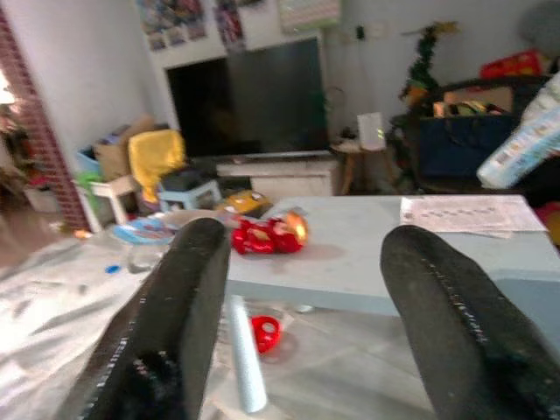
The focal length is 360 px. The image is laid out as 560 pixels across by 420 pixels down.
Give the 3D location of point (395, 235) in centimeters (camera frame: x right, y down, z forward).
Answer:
(3.2, 0.7, 10.1)

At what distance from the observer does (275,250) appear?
2.927 feet

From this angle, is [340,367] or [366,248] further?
[340,367]

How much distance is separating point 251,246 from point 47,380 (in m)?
0.960

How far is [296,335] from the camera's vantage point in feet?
4.135

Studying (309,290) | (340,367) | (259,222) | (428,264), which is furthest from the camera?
(340,367)

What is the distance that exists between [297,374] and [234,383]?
19.7cm

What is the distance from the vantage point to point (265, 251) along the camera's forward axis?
2.918 ft

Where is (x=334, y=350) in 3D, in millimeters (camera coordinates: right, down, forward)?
(169, 464, 1172)

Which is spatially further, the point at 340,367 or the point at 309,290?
the point at 340,367

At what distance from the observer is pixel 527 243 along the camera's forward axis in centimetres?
79.0

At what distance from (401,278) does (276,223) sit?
0.795 meters

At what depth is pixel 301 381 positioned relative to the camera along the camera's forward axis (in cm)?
107.8

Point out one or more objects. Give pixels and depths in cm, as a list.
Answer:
- grey table (349, 262): 82.2 cm

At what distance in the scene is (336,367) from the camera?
3.631 ft

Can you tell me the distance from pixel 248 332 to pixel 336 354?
0.376m

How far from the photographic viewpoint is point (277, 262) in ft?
2.845

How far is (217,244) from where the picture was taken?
0.089 metres
